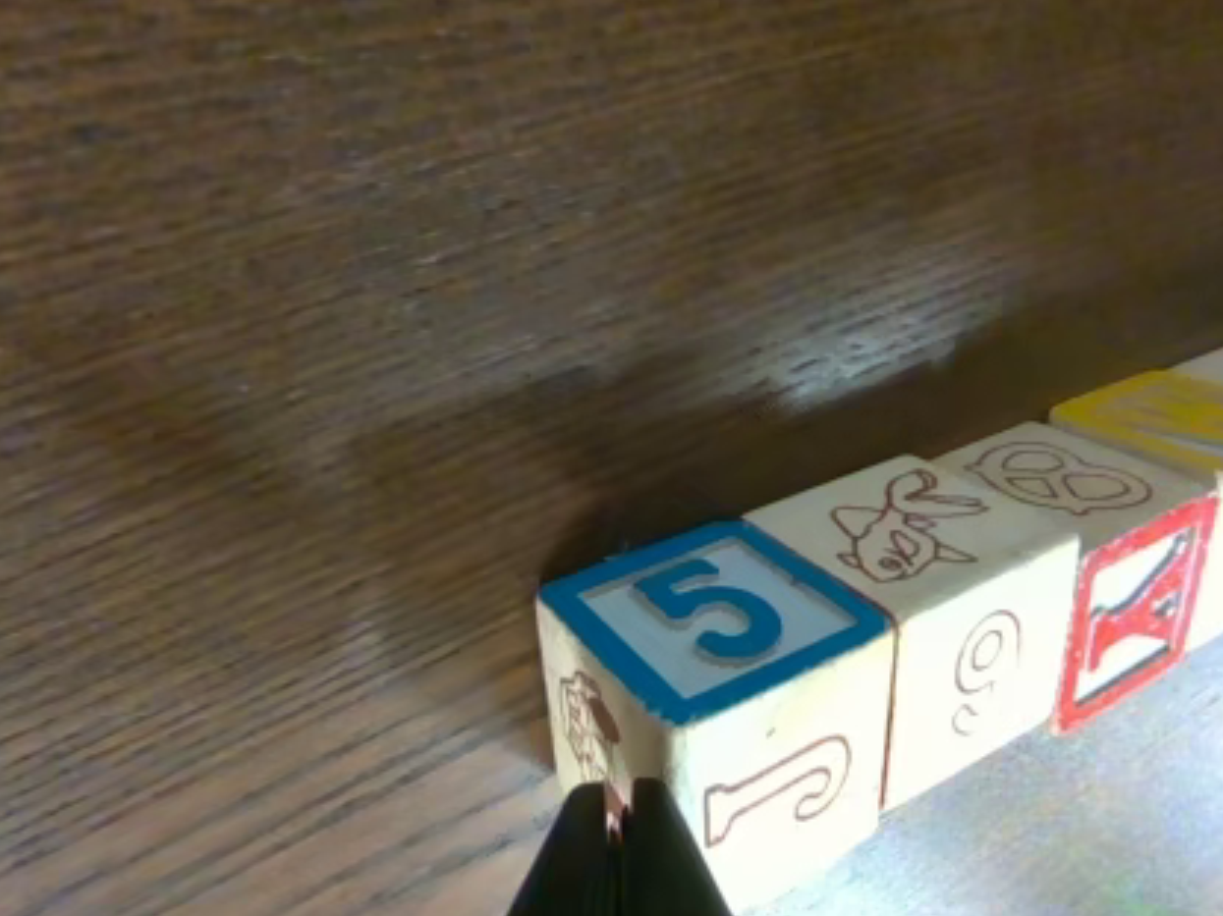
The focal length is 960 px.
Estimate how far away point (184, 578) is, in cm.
9.2
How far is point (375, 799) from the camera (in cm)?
11.4
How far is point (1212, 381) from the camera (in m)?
0.158
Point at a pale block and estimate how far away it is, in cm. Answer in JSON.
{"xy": [950, 552], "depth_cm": 11.3}
